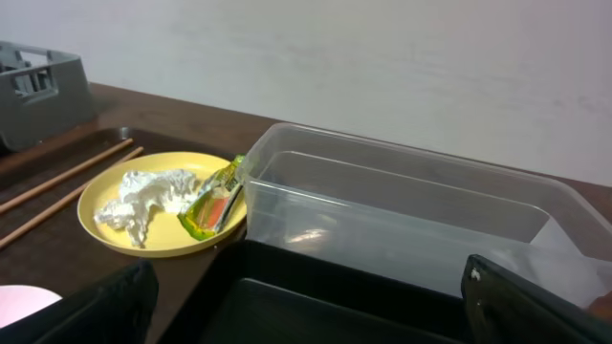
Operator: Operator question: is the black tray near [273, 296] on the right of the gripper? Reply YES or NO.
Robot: NO
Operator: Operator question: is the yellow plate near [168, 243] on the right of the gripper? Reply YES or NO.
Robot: NO
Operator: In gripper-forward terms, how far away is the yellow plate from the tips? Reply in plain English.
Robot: Around 179mm to go.
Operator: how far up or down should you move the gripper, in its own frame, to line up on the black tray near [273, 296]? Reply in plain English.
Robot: The gripper should go 144mm down.
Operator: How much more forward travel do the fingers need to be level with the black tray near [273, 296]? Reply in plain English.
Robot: 131mm forward.
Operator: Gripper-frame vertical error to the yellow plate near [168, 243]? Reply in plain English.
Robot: Move 124mm down.
